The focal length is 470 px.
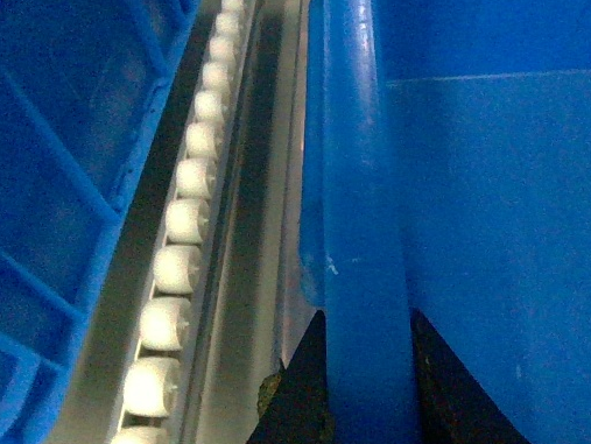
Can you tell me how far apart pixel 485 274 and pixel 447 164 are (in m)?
0.071

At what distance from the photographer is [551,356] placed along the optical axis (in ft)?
0.734

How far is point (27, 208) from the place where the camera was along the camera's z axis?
0.762 ft

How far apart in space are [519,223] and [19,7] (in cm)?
27.1

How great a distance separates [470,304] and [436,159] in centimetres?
9.1

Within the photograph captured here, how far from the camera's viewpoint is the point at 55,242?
0.828ft

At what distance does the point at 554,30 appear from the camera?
26.3cm

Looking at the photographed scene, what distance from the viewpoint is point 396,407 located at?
0.071 metres

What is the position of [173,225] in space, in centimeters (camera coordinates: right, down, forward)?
(-8.0, 0.2, 31.7)

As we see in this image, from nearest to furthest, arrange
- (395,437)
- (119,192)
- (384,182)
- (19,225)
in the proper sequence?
(395,437)
(384,182)
(19,225)
(119,192)

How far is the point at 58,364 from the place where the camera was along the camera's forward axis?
24.0 cm

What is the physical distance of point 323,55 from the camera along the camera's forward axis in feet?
0.391

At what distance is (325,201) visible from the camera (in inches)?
3.70

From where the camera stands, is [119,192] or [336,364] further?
[119,192]

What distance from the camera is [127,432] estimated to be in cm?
25.0

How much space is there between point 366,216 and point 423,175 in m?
0.197

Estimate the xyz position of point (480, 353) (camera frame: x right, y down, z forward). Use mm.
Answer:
(92, 65, 227)

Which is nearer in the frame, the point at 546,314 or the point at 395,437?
the point at 395,437

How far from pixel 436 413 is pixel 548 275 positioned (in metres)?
0.202

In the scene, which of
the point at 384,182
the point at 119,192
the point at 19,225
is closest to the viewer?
the point at 384,182

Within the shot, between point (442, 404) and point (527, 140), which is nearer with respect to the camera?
point (442, 404)

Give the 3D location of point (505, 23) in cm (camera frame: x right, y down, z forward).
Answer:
(12.0, -11.4, 26.0)
